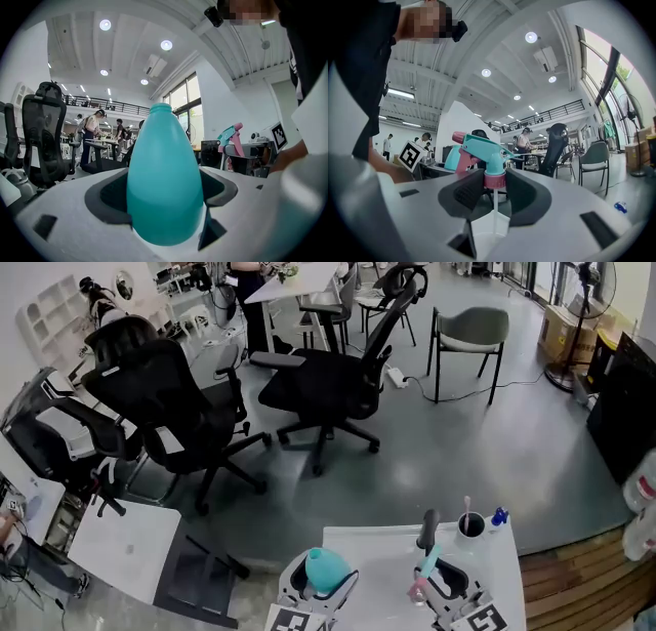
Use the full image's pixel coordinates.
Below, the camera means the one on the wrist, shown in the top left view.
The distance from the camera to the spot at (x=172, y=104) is 4.71 m.
